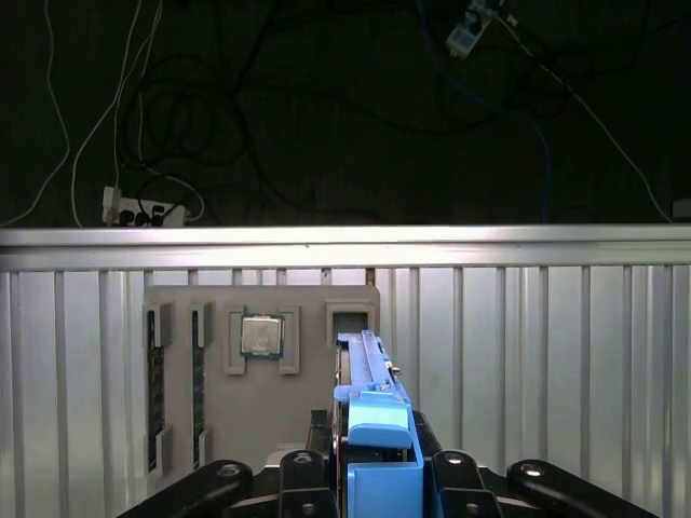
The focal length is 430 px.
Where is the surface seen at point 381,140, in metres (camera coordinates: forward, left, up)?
(1.219, -0.103, 0.354)

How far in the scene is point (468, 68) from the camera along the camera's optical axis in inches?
47.97

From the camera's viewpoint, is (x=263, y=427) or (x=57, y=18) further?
(x=57, y=18)

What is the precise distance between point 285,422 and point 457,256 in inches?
8.44

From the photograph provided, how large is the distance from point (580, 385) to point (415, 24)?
3.744ft

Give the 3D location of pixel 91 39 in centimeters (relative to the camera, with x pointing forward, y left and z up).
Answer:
(120.2, 72.4, 64.2)

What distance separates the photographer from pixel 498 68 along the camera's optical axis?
122.0 cm

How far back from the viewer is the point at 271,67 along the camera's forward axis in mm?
1205

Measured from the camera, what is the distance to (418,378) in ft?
1.281

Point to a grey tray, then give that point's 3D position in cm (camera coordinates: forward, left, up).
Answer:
(292, 421), at (37.8, 4.8, -13.9)

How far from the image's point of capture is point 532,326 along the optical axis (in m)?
0.392

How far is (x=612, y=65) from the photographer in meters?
1.230

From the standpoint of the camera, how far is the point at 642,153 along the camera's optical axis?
1246 millimetres

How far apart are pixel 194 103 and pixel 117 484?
1076 millimetres

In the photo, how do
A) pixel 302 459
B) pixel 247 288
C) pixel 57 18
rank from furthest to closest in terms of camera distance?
pixel 57 18
pixel 247 288
pixel 302 459

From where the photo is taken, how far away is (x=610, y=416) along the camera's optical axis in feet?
1.300

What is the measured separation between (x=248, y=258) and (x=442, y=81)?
3.439 feet

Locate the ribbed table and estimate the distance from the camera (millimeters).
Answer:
[560, 356], 394 millimeters

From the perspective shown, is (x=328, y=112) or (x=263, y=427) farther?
(x=328, y=112)
